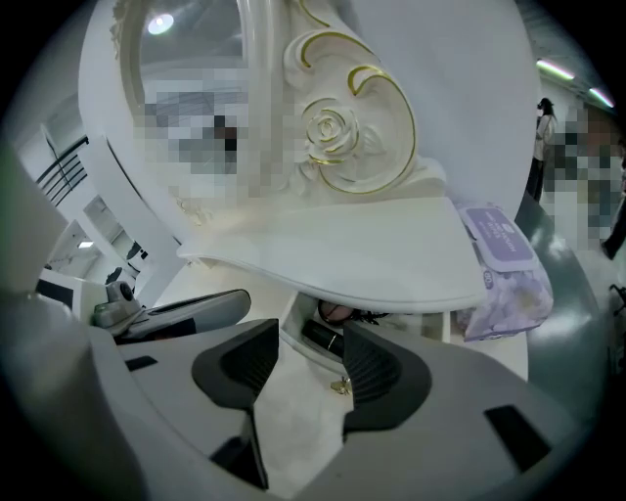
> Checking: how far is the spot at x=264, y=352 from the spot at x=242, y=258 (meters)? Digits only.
0.150
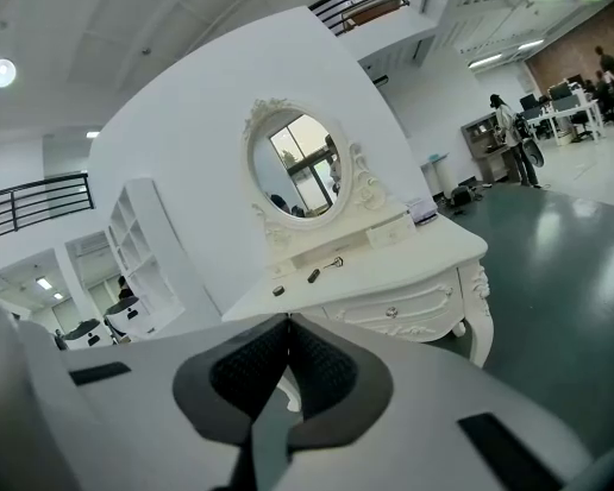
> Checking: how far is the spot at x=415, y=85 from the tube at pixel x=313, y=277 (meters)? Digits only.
3.653
